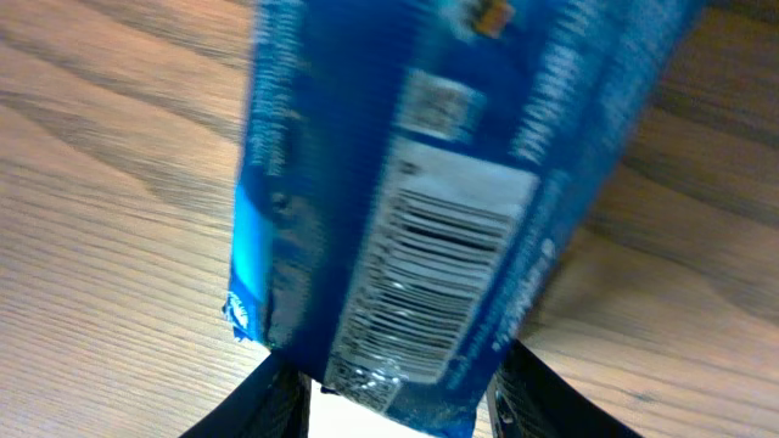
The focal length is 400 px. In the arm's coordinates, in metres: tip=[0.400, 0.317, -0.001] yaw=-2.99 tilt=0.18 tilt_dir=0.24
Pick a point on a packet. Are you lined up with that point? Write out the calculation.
Packet: at (444, 110)
Spot straight below the gripper: (385, 362)
Error right in the picture ≈ 0.011 m
Error up in the picture ≈ 0.062 m
Picture right, in the arm's axes = (cos(yaw), sin(yaw)) = (cos(-2.99), sin(-2.99)) = (-0.989, -0.151)
Picture up, in the arm's axes = (-sin(yaw), cos(yaw)) = (0.151, -0.989)
Move = error right · picture right + error up · picture up = 0.011 · (-0.989, -0.151) + 0.062 · (0.151, -0.989) = (-0.002, -0.063) m
New position = tip + move = (0.400, 0.317) + (-0.002, -0.063) = (0.398, 0.254) m
Distance to move = √((-0.002)² + (-0.063)²) = 0.063 m
Lined up (within 0.02 m)? 0.063 ≥ 0.02, so no
